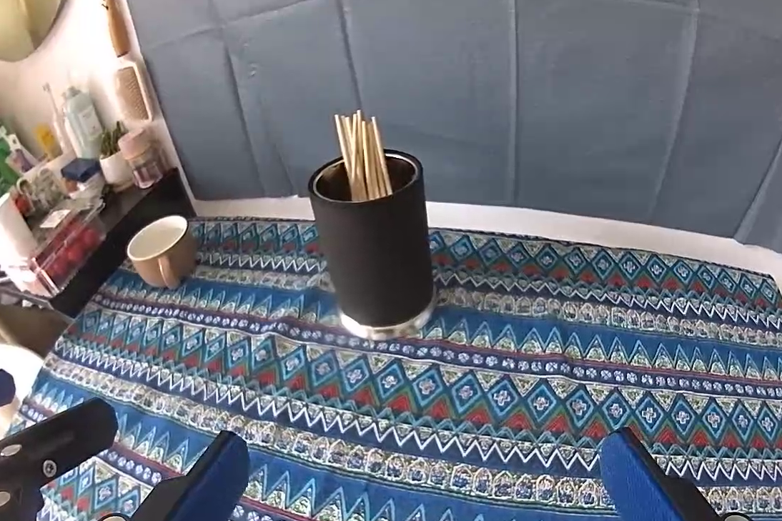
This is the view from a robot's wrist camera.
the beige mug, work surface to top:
0.066 m
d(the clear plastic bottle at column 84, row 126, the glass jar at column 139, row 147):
0.161 m
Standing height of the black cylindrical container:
0.157 m
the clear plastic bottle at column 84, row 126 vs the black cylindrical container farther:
the clear plastic bottle
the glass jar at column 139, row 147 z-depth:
0.613 m
